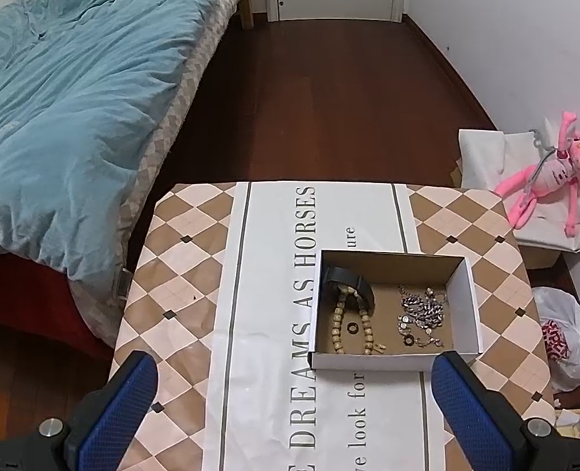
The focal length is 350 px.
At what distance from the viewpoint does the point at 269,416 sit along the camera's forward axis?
1.121 feet

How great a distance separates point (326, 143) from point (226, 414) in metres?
1.089

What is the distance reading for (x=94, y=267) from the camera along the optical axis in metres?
0.429

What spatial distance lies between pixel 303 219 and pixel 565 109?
0.896 meters

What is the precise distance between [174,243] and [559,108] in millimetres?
1092

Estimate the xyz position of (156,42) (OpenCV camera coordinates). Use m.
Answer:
(-0.307, -0.450, 0.681)

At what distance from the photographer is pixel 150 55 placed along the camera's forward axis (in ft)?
2.124

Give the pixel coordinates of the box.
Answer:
[463, 288]

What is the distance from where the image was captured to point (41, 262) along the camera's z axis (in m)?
0.403

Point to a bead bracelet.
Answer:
(349, 322)

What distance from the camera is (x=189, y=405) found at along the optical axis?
1.148 ft

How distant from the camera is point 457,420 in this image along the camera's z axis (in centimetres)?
8.7

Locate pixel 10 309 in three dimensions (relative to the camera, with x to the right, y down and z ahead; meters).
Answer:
(-0.599, 0.149, 0.561)

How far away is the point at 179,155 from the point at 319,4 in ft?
5.088

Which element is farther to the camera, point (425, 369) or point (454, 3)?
point (454, 3)

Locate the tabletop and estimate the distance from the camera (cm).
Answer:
(187,299), 43.0 cm

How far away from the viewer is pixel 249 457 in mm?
315

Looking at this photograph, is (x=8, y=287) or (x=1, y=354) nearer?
(x=8, y=287)

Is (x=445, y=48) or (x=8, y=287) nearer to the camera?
(x=8, y=287)

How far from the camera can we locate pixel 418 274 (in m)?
0.403
